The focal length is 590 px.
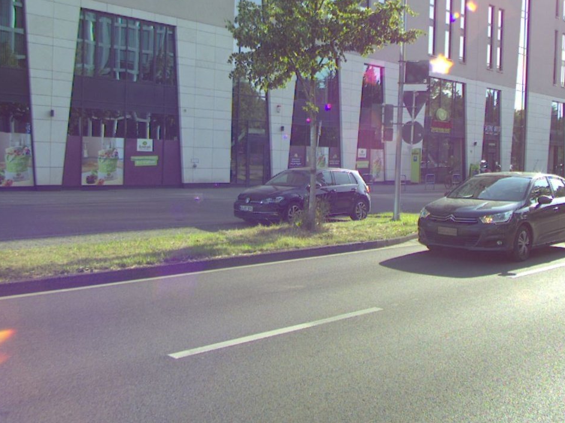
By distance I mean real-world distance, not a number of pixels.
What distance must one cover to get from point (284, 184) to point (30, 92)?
37.0 ft

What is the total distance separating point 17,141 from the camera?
2072cm

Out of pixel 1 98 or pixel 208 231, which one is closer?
pixel 208 231

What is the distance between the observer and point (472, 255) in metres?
10.6

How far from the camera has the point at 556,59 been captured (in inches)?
2060

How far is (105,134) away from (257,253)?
51.6ft

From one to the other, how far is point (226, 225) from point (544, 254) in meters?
6.84

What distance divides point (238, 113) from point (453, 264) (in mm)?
19654

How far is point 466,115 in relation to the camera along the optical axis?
42.7 metres

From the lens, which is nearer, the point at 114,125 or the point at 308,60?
the point at 308,60

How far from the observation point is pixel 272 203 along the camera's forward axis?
14270 mm

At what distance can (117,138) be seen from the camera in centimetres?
2351

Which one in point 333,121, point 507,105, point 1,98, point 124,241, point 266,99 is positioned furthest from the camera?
point 507,105

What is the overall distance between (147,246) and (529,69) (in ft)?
155

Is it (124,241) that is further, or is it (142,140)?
(142,140)

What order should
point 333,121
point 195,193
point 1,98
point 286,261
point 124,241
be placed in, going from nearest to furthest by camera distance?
1. point 286,261
2. point 124,241
3. point 1,98
4. point 195,193
5. point 333,121

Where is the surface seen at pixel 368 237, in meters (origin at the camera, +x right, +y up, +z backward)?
(1.63, -0.47, -11.75)

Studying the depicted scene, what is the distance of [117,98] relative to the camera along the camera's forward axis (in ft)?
76.7

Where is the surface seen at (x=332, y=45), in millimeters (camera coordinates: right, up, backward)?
(1005, 3195, -11818)

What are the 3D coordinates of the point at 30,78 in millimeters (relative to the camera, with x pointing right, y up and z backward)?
(-9147, 4633, -20634)

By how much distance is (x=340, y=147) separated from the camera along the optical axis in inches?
1314

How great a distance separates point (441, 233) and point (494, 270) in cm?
178

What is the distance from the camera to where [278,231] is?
12007 mm
